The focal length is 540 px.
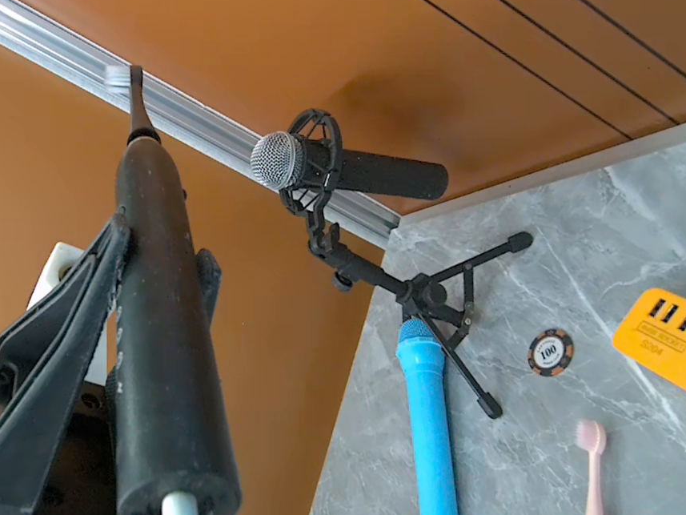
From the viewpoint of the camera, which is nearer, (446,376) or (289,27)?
(289,27)

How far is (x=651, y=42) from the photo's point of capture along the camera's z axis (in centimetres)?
49.7

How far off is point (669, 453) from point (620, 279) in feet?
0.447

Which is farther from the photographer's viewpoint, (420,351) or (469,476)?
(420,351)

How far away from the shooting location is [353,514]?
2.110 feet

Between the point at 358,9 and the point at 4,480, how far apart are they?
1.563 feet

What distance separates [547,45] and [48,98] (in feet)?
1.798

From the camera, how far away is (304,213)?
1.789ft

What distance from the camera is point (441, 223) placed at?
2.427ft

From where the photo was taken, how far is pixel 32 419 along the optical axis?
0.132 m

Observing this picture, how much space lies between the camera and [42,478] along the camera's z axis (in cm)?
13.4

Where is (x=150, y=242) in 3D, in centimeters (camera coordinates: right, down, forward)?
(-5.5, -0.4, 14.4)

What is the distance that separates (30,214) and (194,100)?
0.849ft

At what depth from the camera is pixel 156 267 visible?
0.137 metres

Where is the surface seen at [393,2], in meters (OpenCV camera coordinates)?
(0.035, -0.202, 0.498)

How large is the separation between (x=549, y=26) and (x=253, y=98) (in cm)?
32.3

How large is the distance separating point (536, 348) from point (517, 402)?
0.157 feet

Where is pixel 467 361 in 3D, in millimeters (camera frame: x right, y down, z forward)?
(116, 100, 606)

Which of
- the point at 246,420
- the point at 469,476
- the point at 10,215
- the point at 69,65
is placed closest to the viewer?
the point at 469,476

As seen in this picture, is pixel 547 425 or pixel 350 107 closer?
pixel 547 425

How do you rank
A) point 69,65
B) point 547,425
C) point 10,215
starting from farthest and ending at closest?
1. point 69,65
2. point 10,215
3. point 547,425

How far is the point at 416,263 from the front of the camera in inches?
29.61

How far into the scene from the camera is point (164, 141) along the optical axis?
710 mm
